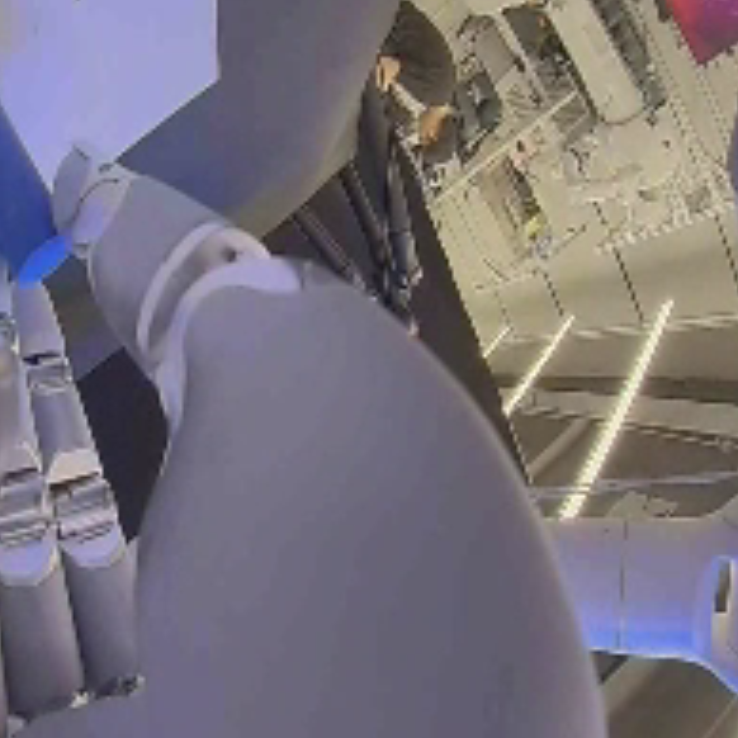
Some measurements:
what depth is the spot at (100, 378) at ~57 centimeters
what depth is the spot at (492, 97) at ~350 centimeters
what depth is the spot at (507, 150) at ~367 centimeters
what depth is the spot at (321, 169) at ~56 centimeters
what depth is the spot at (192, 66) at ~18 centimeters
